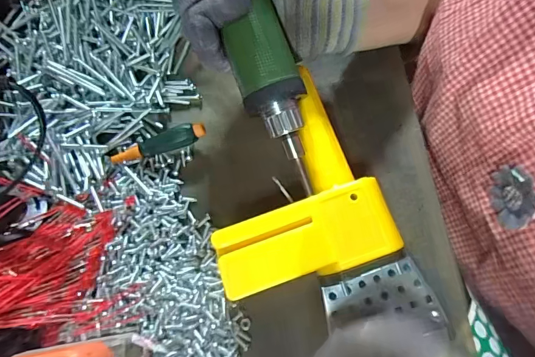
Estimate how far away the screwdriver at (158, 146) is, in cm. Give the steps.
Opposite edges: (111, 163), (205, 128)
Actual size parallel to the image plane ≈ 7.9 cm
Apparent size = √((205 - 111)² + (163 - 128)²) = 100 px
Focal length ≈ 360 px
Depth = focal length × actual size / apparent size = 360 × 7.9 / 100 = 28.4 cm
